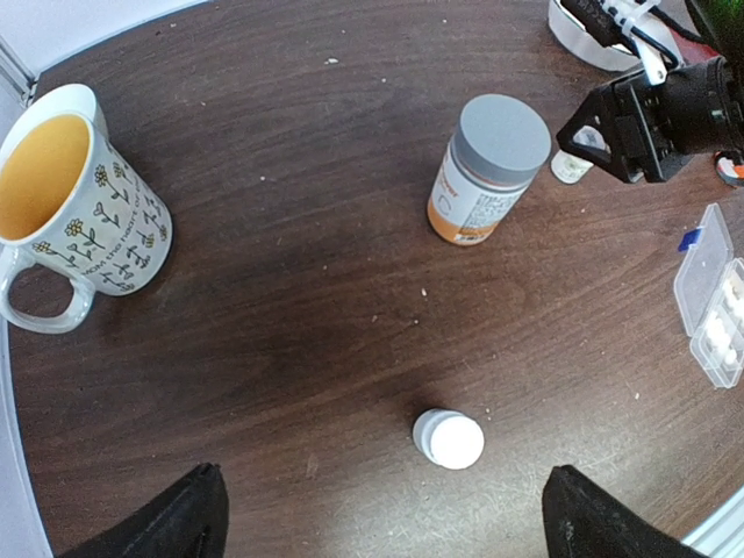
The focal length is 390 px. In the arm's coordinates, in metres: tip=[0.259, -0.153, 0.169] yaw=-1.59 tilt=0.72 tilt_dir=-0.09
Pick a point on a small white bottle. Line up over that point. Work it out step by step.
Small white bottle: pixel (448, 436)
Where the gripper would land: (370, 440)
Error right in the image: about 0.039 m
Error up in the image: about 0.007 m
Image right, in the arm's axes = (cos(yaw), sin(yaw)) = (cos(-1.59), sin(-1.59)) = (-0.019, -1.000)
Image up, in the arm's axes = (-sin(yaw), cos(yaw)) = (1.000, -0.019)
Move = error right * image right + error up * image up = 0.039 * (-0.019, -1.000) + 0.007 * (1.000, -0.019) = (0.006, -0.039) m
New position = tip + move = (0.259, -0.153) + (0.006, -0.039) = (0.265, -0.192) m
Length of the move = sqrt(0.006^2 + (-0.039)^2) = 0.039 m
Already lined up (within 0.02 m)? 0.039 >= 0.02, so no
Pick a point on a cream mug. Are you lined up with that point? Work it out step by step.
Cream mug: pixel (81, 215)
Where the gripper would land: (370, 440)
Error right in the image: about -0.160 m
Error up in the image: about 0.108 m
Image right, in the arm's axes = (cos(yaw), sin(yaw)) = (cos(-1.59), sin(-1.59)) = (-0.019, -1.000)
Image up, in the arm's axes = (-sin(yaw), cos(yaw)) = (1.000, -0.019)
Move = error right * image right + error up * image up = -0.160 * (-0.019, -1.000) + 0.108 * (1.000, -0.019) = (0.111, 0.158) m
New position = tip + move = (0.259, -0.153) + (0.111, 0.158) = (0.370, 0.005) m
Length of the move = sqrt(0.111^2 + 0.158^2) = 0.193 m
Lined up (within 0.02 m)? 0.193 >= 0.02, so no
